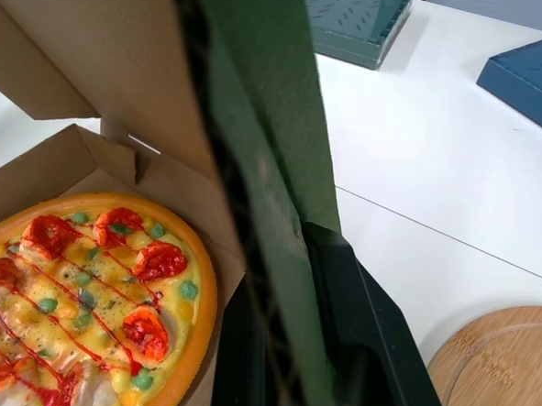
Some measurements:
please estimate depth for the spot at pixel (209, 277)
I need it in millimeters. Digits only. 218
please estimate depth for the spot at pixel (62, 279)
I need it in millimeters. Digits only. 215
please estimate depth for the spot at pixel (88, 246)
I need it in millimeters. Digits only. 227
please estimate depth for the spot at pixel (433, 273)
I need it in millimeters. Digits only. 259
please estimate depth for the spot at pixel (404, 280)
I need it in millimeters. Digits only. 254
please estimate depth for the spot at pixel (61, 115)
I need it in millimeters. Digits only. 253
